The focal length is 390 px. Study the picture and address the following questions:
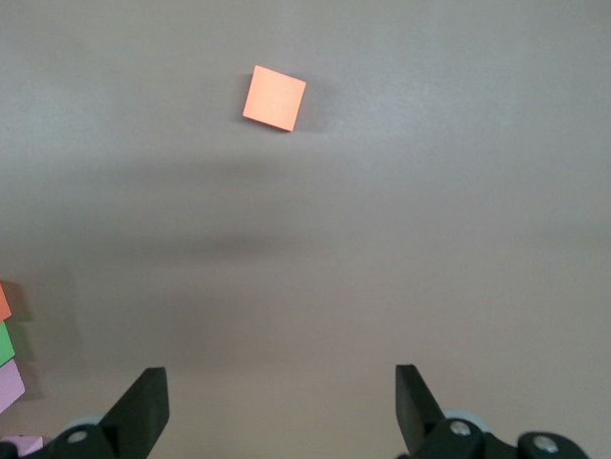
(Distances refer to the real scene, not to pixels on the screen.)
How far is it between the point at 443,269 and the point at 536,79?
281mm

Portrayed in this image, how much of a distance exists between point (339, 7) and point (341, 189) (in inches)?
9.14

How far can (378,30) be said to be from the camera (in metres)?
0.493

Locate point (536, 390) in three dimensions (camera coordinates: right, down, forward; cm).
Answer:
(36.7, 25.6, 60.6)

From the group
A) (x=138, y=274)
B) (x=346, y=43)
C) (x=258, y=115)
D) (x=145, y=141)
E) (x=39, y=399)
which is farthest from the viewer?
(x=39, y=399)

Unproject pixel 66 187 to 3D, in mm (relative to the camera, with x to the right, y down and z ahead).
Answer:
(-338, -59, 547)

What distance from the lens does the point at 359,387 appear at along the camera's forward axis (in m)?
0.611

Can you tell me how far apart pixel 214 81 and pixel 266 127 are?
9.0 cm

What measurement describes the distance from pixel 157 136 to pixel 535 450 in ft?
1.765

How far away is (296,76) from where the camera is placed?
1.667ft

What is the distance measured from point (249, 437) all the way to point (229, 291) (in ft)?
0.850

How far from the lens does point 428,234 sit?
0.553m

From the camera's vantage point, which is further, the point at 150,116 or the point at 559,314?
the point at 559,314

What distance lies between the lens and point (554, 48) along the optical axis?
493 millimetres

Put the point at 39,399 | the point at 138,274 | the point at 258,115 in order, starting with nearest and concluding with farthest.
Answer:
the point at 258,115 < the point at 138,274 < the point at 39,399

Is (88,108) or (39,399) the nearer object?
(88,108)

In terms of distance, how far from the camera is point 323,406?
24.42 inches

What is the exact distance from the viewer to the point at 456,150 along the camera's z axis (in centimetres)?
52.6

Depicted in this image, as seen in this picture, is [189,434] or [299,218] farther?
[189,434]

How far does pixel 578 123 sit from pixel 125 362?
29.31 inches

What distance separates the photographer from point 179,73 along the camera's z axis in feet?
1.675

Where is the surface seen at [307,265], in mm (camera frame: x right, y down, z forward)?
(2, 52, 567)

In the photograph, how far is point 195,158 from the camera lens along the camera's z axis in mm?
535
